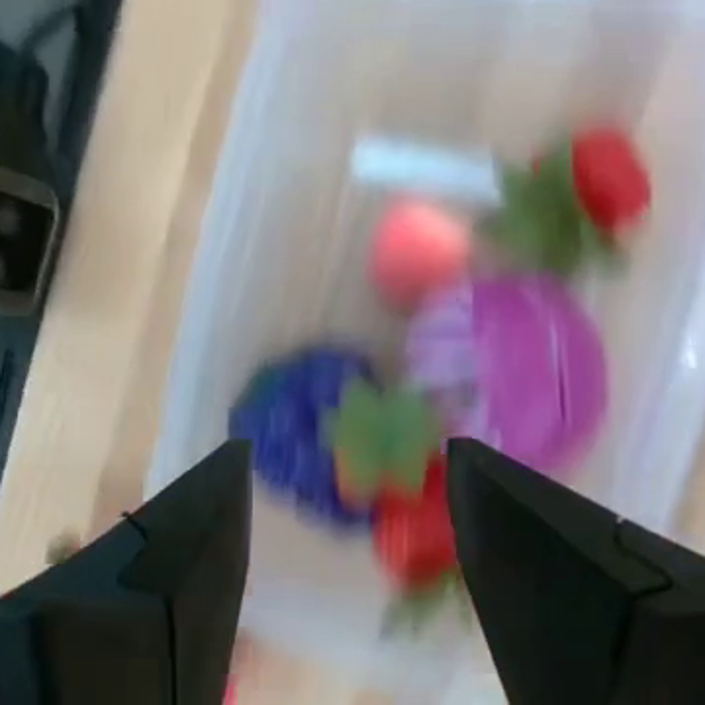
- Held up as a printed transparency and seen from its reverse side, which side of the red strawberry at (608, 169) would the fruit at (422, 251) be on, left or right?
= right
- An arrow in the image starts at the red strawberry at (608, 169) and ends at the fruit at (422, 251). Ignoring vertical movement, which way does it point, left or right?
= left
